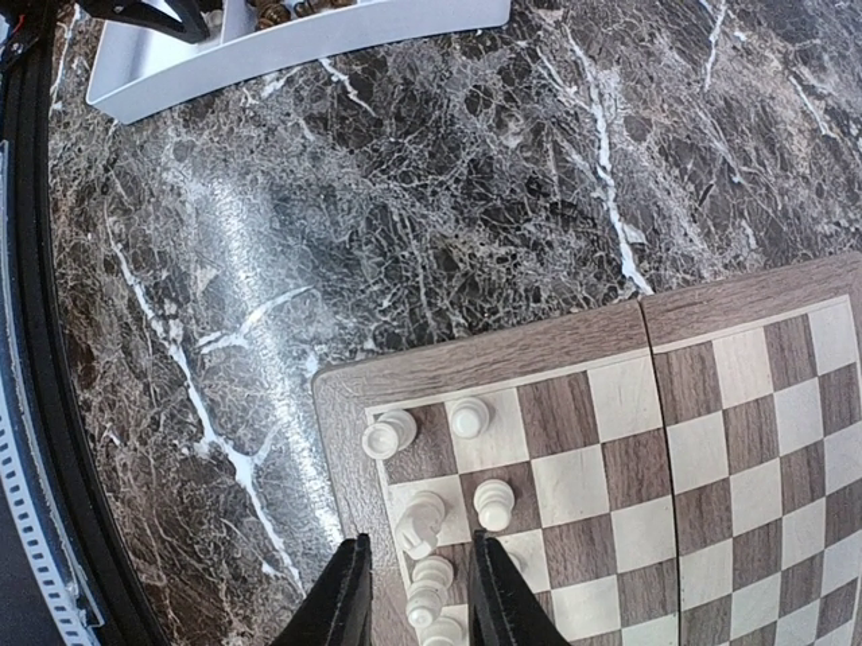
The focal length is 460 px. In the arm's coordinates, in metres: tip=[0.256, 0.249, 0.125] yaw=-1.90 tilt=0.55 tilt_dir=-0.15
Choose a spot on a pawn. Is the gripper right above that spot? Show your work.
Pawn: pixel (494, 497)
Spot straight below the gripper: (445, 471)
Gap right in the image ~ 0.020 m
Gap up in the image ~ -0.009 m
Image right, in the arm's axes = (cos(yaw), sin(yaw)) = (cos(-1.90), sin(-1.90)) = (-0.323, -0.946)
Image up, in the arm's axes = (-sin(yaw), cos(yaw)) = (0.946, -0.323)
Move = gap right * image right + gap up * image up = 0.020 * (-0.323, -0.946) + (-0.009) * (0.946, -0.323) = (-0.015, -0.016) m
Target = tip + move = (0.256, 0.249) + (-0.015, -0.016) = (0.241, 0.233) m
Distance to move = sqrt((-0.015)**2 + (-0.016)**2) = 0.022 m
Lined up (within 0.02 m)? 0.022 >= 0.02, so no
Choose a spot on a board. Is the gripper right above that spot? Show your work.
Board: pixel (633, 444)
Spot straight below the gripper: (445, 471)
Gap right in the image ~ 0.078 m
Gap up in the image ~ 0.010 m
Image right, in the arm's axes = (cos(yaw), sin(yaw)) = (cos(-1.90), sin(-1.90)) = (-0.323, -0.946)
Image up, in the arm's axes = (-sin(yaw), cos(yaw)) = (0.946, -0.323)
Move = gap right * image right + gap up * image up = 0.078 * (-0.323, -0.946) + 0.010 * (0.946, -0.323) = (-0.016, -0.077) m
Target = tip + move = (0.256, 0.249) + (-0.016, -0.077) = (0.240, 0.172) m
Distance to move = sqrt((-0.016)**2 + (-0.077)**2) = 0.079 m
Lined up (within 0.02 m)? 0.079 >= 0.02, so no
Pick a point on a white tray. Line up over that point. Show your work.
White tray: pixel (213, 63)
Spot straight below the gripper: (445, 471)
Gap right in the image ~ -0.126 m
Gap up in the image ~ 0.212 m
Image right, in the arm's axes = (cos(yaw), sin(yaw)) = (cos(-1.90), sin(-1.90)) = (-0.323, -0.946)
Image up, in the arm's axes = (-sin(yaw), cos(yaw)) = (0.946, -0.323)
Move = gap right * image right + gap up * image up = -0.126 * (-0.323, -0.946) + 0.212 * (0.946, -0.323) = (0.241, 0.051) m
Target = tip + move = (0.256, 0.249) + (0.241, 0.051) = (0.497, 0.300) m
Distance to move = sqrt(0.241**2 + 0.051**2) = 0.246 m
Already lined up (within 0.02 m)? 0.246 >= 0.02, so no
